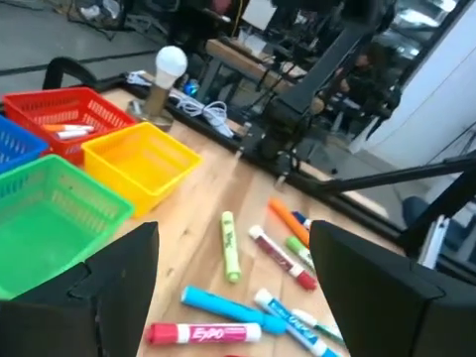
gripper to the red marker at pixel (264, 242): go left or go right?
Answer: right
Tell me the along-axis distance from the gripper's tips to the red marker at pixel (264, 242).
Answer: 12.6 inches
